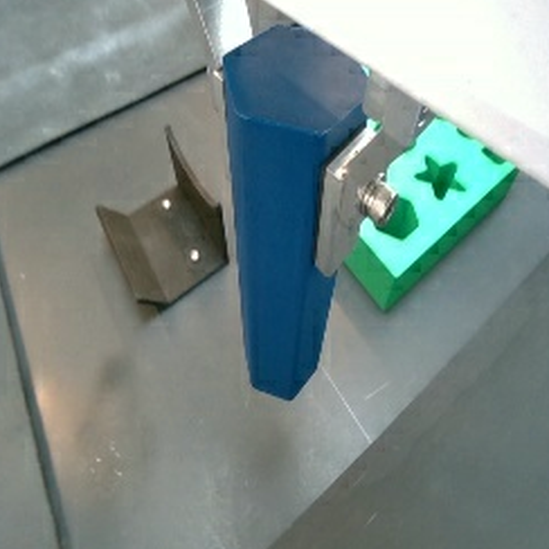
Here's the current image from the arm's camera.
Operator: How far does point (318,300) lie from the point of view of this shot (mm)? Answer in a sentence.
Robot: Point (318,300) lies at roughly 164 mm from the camera.
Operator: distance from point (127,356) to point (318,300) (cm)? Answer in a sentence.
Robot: Point (318,300) lies at a distance from point (127,356) of about 26.4 cm.
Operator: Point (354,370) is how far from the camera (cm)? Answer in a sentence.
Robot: Point (354,370) lies at roughly 34.9 cm from the camera.
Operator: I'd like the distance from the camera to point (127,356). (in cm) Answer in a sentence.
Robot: Point (127,356) lies at roughly 35.7 cm from the camera.
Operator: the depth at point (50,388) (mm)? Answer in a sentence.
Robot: In camera coordinates, point (50,388) has a depth of 343 mm.
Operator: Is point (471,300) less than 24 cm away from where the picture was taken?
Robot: No
